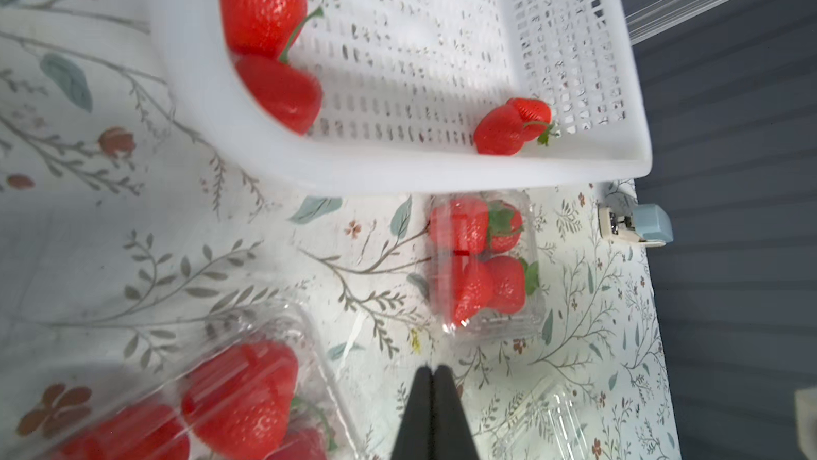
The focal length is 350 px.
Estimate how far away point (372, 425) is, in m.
0.197
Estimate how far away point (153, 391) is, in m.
0.138
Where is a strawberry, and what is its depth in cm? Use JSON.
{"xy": [237, 398], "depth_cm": 12.9}
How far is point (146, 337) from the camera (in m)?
0.139
